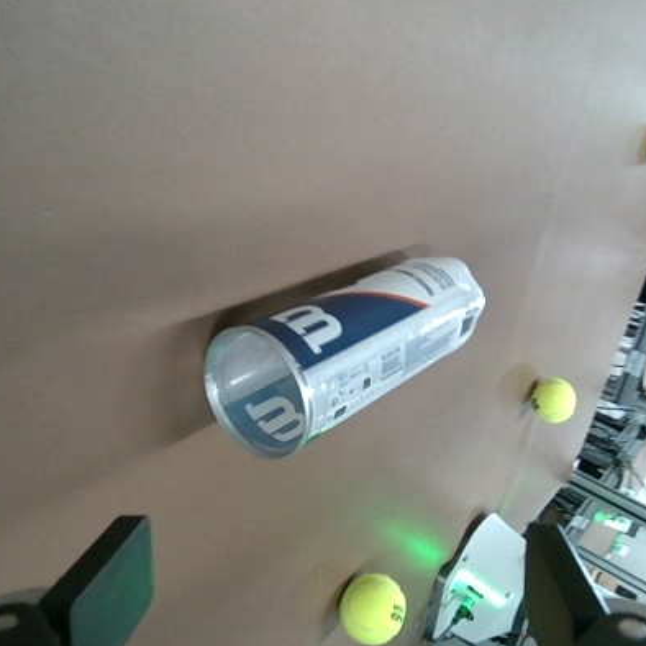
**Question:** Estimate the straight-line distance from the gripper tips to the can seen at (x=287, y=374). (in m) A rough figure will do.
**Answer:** 0.17

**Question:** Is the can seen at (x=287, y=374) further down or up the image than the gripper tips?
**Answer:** up

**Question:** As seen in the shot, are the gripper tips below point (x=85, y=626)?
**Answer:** no

